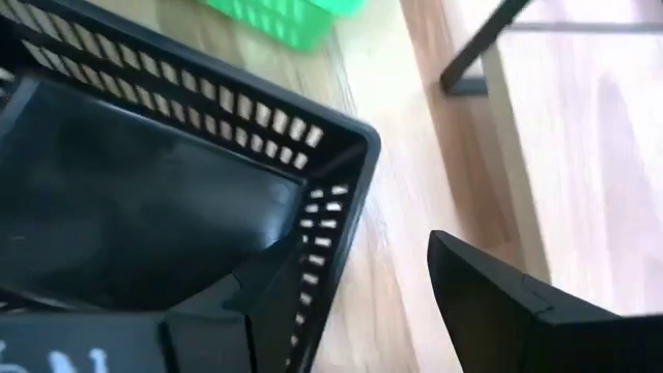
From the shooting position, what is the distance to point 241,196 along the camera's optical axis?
153mm

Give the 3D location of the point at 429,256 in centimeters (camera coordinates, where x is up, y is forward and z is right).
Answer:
(-2.2, 10.8, 3.1)

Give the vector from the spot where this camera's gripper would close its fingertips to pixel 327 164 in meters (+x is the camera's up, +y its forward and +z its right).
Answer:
(0.028, 0.030, -0.013)

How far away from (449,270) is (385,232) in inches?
2.98

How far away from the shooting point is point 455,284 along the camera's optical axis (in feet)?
0.288

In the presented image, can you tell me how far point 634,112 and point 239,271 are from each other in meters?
0.204

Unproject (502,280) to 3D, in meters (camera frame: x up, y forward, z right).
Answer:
(-0.020, 0.071, 0.036)

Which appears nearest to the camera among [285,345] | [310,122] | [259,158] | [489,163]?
[285,345]

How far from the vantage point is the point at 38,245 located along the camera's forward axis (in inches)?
5.19

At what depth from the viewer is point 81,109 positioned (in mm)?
144

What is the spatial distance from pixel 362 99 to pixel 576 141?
0.339 ft

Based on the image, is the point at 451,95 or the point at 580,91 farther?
the point at 451,95

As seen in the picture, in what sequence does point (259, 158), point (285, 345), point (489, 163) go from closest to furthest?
point (285, 345)
point (259, 158)
point (489, 163)

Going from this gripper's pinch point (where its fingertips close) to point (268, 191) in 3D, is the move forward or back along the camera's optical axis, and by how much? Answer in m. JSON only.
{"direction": "forward", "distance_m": 0.047}

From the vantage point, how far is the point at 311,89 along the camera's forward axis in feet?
0.558

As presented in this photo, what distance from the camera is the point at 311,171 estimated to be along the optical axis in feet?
0.502

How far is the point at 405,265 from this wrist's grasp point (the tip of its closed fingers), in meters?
0.065

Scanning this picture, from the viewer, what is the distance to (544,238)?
14.4 centimetres

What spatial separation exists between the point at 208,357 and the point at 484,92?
0.196 meters

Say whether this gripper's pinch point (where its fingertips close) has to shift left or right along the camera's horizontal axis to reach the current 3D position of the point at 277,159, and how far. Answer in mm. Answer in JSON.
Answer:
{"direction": "left", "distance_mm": 36}

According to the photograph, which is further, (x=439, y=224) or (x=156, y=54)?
(x=439, y=224)

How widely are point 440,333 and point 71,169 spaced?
0.598 ft

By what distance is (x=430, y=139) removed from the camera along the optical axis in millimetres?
182

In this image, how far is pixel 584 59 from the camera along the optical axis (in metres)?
0.164

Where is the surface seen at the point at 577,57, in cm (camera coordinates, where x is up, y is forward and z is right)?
(6.4, 16.3, 12.0)

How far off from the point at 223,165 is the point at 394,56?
4.30 inches

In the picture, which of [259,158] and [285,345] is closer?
[285,345]
